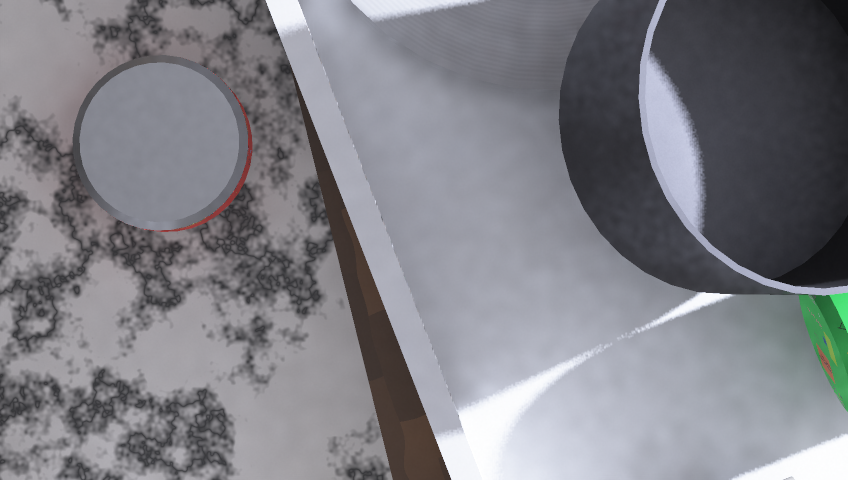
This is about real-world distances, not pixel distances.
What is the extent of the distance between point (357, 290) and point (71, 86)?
17.5 centimetres

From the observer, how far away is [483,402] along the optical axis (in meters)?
1.085

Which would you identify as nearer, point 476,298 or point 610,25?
point 610,25

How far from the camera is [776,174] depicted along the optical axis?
3.429ft

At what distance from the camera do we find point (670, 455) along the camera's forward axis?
1085mm

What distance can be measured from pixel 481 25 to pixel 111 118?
0.610ft

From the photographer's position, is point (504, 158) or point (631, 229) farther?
point (504, 158)

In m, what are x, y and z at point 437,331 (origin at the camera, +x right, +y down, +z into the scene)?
(0.007, 0.045, 1.086)

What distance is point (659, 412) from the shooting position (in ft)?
3.560

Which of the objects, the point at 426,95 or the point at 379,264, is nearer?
the point at 379,264

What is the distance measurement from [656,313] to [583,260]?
0.045 metres

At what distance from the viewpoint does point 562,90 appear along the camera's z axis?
3.322 feet

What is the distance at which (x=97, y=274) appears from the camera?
1090 mm

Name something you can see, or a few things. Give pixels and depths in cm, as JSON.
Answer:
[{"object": "can", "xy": [162, 143], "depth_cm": 105.6}]

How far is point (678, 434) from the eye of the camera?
3.559 feet

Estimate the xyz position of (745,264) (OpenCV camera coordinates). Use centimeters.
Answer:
(15.2, 1.2, 103.8)

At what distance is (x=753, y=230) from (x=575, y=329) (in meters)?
0.105

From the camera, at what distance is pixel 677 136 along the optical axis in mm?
1029
